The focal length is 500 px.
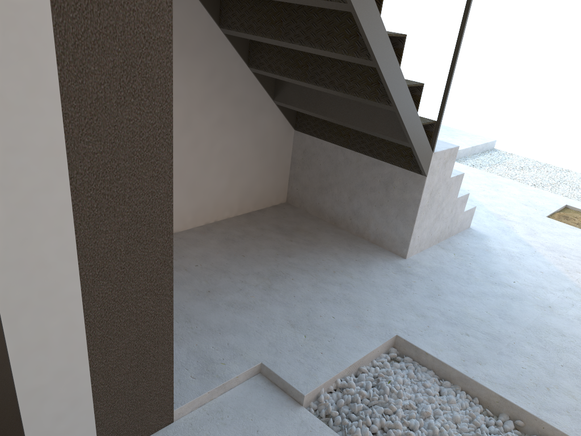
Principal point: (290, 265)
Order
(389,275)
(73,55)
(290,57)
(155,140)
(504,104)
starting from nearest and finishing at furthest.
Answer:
(73,55), (155,140), (290,57), (389,275), (504,104)

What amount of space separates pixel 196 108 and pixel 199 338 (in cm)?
146

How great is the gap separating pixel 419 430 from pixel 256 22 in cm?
221

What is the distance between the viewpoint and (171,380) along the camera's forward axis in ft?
6.18

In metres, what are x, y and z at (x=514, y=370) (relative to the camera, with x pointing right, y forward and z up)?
(1.09, 2.44, -0.51)

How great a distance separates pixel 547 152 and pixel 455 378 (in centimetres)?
902

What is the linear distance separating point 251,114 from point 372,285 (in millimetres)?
1415

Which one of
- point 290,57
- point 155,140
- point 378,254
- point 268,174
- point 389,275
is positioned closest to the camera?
point 155,140

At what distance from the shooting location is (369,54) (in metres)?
2.28

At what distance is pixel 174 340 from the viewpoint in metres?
2.35

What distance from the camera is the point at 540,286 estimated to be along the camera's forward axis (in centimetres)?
324

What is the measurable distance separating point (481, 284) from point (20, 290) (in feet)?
8.79

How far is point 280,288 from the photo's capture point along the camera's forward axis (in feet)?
9.38

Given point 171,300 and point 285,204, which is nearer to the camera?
point 171,300

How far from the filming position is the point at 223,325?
250cm

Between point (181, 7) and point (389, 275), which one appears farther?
point (389, 275)

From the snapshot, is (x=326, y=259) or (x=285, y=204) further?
(x=285, y=204)

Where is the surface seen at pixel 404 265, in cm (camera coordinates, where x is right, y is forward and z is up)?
(75, 329, 0)

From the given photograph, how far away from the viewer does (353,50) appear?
7.64 ft

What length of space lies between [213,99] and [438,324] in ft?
6.24

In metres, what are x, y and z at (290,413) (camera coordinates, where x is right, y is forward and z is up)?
(0.00, 2.11, -0.62)

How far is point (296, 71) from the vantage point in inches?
115

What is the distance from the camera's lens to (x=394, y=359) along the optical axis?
8.50 ft
